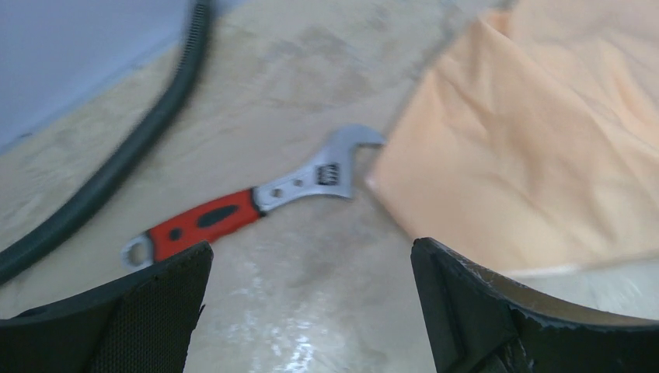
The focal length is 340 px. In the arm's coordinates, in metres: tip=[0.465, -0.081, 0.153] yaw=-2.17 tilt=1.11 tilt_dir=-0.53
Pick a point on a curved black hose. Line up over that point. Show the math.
Curved black hose: at (81, 207)
Going straight down, the gripper lands at: (347, 264)
Error right in the image ≈ -0.238 m
Error up in the image ≈ 0.048 m
Image right, in the arm's axes = (cos(yaw), sin(yaw)) = (cos(-2.17), sin(-2.17)) = (-0.564, -0.826)
Image up, in the arm's axes = (-sin(yaw), cos(yaw)) = (0.826, -0.564)
Move = error right × image right + error up × image up = -0.238 × (-0.564, -0.826) + 0.048 × (0.826, -0.564) = (0.174, 0.170) m
Target = tip + move = (0.465, -0.081) + (0.174, 0.170) = (0.639, 0.089) m
Distance to move = √(0.174² + 0.170²) = 0.243 m
Lined up before the move (within 0.02 m)? 0.243 ≥ 0.02, so no
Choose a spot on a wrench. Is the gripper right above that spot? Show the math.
Wrench: at (214, 219)
Going straight down, the gripper lands at: (347, 264)
Error right in the image ≈ -0.114 m
Error up in the image ≈ 0.037 m
Image right, in the arm's axes = (cos(yaw), sin(yaw)) = (cos(-2.17), sin(-2.17)) = (-0.564, -0.826)
Image up, in the arm's axes = (-sin(yaw), cos(yaw)) = (0.826, -0.564)
Move = error right × image right + error up × image up = -0.114 × (-0.564, -0.826) + 0.037 × (0.826, -0.564) = (0.095, 0.073) m
Target = tip + move = (0.465, -0.081) + (0.095, 0.073) = (0.560, -0.008) m
Distance to move = √(0.095² + 0.073²) = 0.120 m
Lined up (within 0.02 m)? 0.120 ≥ 0.02, so no
